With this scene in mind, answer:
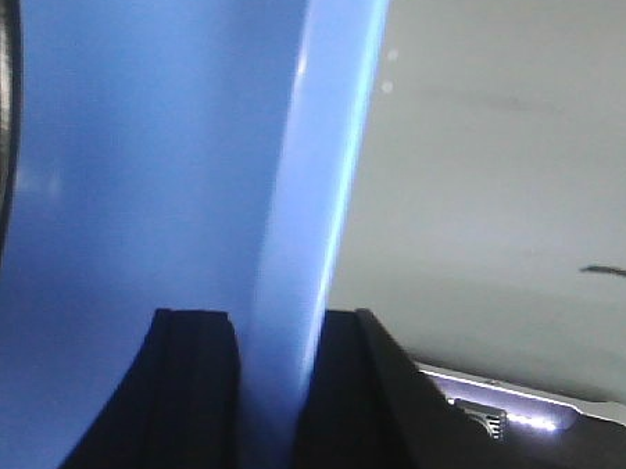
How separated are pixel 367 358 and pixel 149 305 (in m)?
0.110

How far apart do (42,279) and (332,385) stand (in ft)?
0.492

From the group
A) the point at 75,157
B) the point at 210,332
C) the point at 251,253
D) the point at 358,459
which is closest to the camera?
the point at 358,459

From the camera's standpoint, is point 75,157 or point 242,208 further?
point 75,157

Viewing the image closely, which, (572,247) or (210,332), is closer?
(210,332)

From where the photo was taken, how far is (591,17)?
100.5 cm

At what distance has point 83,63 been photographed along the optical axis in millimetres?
204

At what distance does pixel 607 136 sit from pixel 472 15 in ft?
0.871

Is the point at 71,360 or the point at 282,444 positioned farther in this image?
the point at 71,360

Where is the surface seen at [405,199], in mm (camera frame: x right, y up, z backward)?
(148, 57, -1120)

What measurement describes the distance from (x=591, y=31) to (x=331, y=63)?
1.018 metres

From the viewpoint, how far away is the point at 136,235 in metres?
0.212

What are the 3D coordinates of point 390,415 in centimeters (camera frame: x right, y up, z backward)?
(0.9, -2.0, -8.2)

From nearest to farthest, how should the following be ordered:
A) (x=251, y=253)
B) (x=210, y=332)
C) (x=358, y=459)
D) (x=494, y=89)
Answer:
1. (x=358, y=459)
2. (x=210, y=332)
3. (x=251, y=253)
4. (x=494, y=89)

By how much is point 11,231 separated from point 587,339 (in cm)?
101.1

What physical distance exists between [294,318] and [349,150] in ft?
0.100

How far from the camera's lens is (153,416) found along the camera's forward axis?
0.081m

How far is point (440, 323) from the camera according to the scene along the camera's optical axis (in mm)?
1103

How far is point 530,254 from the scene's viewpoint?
1.098 m

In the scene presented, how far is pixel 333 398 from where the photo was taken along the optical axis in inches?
3.60

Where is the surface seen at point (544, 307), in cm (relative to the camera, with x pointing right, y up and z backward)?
(34.7, -10.8, -109.0)

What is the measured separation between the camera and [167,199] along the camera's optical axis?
0.678 ft

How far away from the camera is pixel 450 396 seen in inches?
39.78
